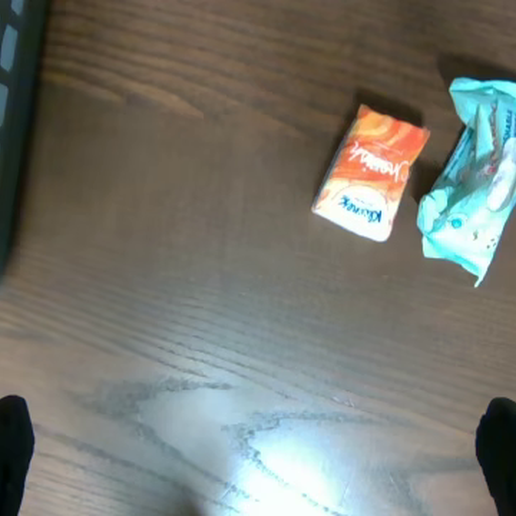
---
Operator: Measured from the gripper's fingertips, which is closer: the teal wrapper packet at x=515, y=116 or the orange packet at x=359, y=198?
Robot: the orange packet
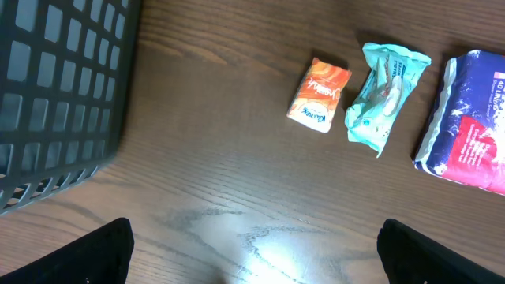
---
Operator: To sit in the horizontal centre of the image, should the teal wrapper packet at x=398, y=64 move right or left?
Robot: left
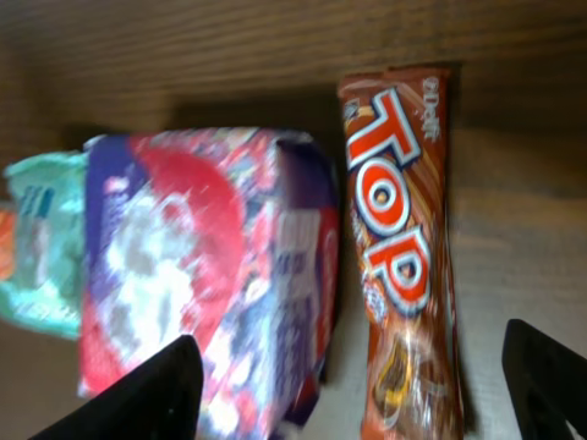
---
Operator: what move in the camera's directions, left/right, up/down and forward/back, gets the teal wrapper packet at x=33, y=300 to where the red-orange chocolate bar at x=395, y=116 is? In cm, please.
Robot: 20.6 cm right, 9.0 cm up and 7.2 cm back
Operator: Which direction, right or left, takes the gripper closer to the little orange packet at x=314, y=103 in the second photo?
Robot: right
